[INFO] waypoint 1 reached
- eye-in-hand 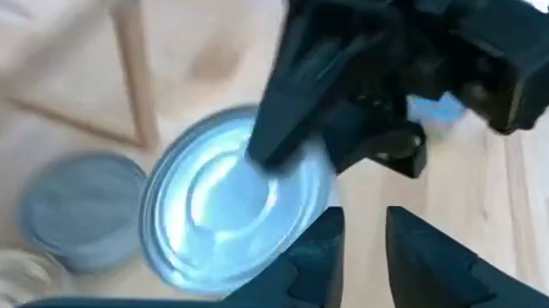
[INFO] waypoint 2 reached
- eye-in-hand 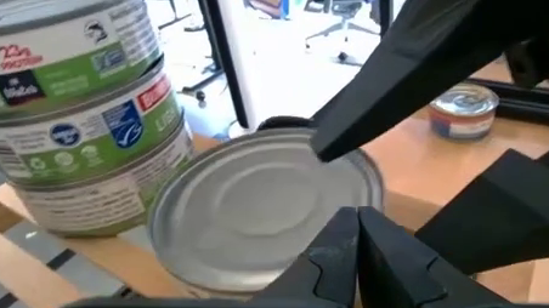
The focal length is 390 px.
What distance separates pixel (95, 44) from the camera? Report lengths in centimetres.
15.5
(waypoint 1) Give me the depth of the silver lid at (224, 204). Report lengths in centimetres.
16.7
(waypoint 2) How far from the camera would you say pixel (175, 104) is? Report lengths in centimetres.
19.6
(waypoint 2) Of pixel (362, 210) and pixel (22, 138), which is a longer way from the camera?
pixel (22, 138)
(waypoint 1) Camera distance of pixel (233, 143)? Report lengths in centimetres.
17.6
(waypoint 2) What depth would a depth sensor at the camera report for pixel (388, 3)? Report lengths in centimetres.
203.1
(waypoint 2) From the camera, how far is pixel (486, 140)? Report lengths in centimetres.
47.0
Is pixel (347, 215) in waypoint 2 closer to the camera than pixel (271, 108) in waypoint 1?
yes
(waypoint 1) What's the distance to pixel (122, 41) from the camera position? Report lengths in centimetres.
27.5
